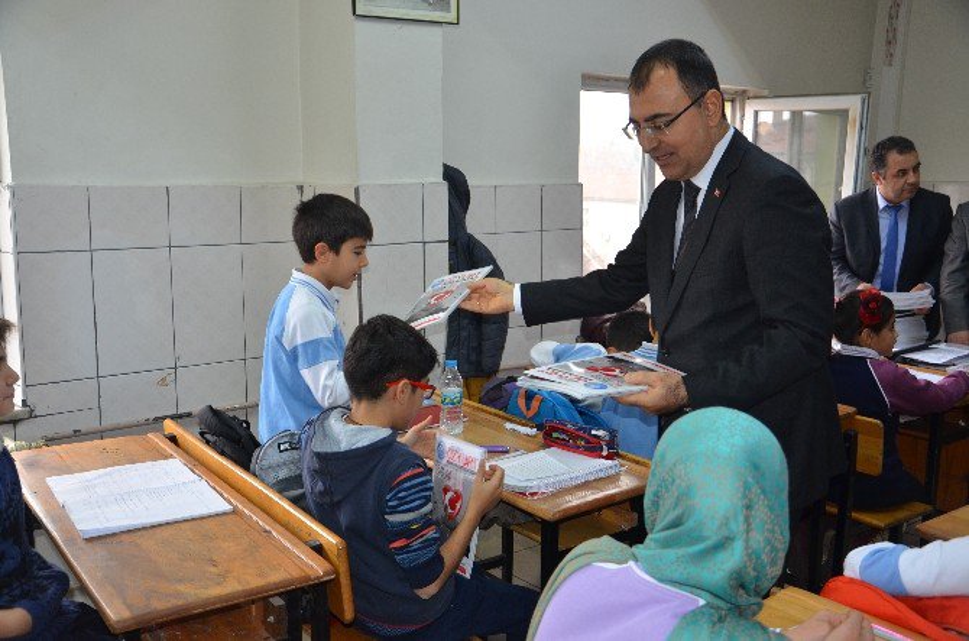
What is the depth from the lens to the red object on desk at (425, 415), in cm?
315.6
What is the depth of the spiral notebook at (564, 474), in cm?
259.4
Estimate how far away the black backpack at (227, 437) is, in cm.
283.8
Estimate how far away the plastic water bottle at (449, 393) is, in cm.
307.0
